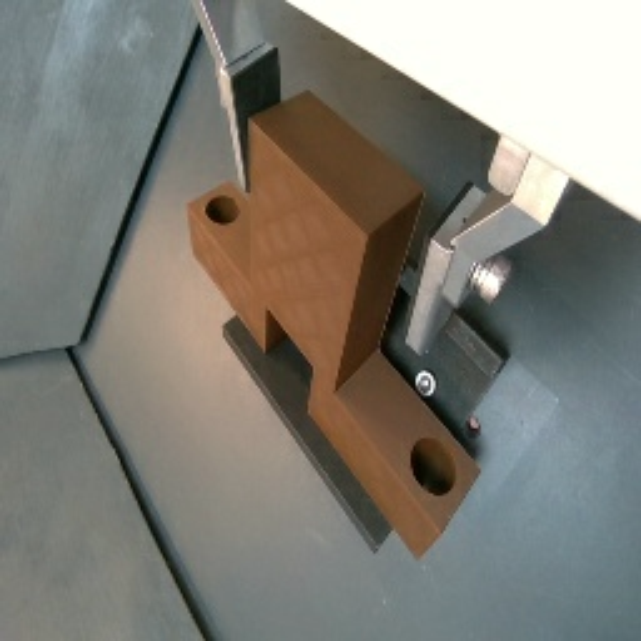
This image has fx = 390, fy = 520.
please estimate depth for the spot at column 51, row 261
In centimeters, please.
32.2 centimetres
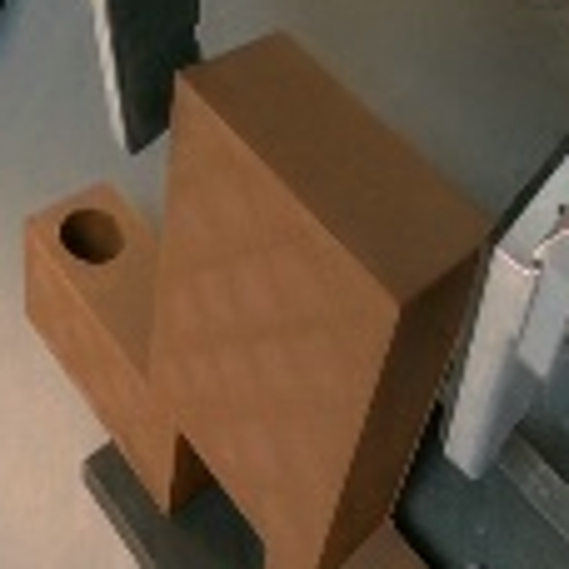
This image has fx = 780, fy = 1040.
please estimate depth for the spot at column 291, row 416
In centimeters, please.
16.1 centimetres
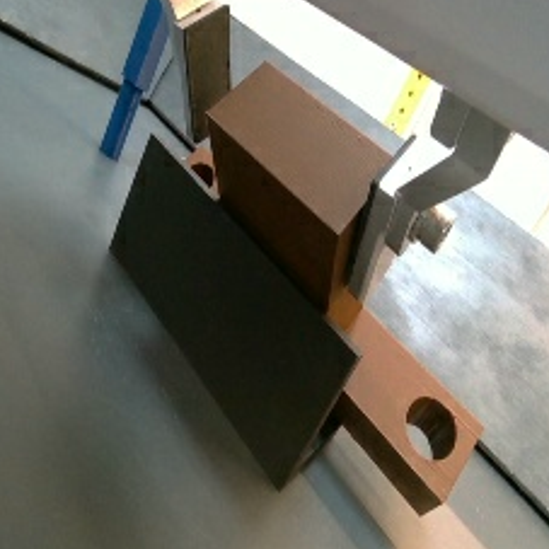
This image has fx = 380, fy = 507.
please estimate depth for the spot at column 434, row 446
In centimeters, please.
16.8 centimetres
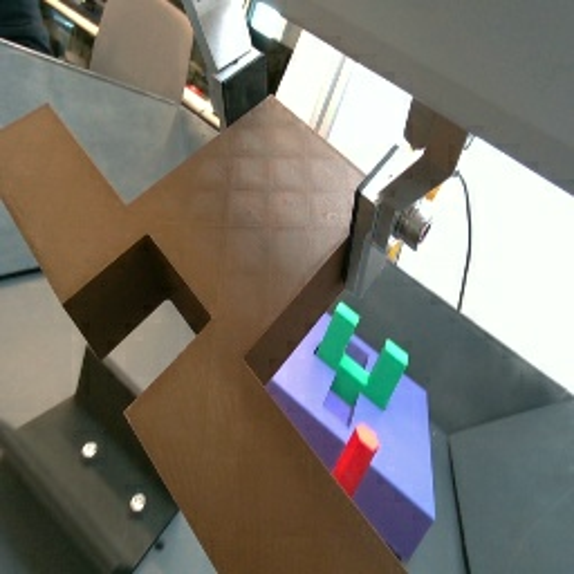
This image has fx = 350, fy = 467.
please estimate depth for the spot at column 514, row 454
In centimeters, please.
49.5 centimetres
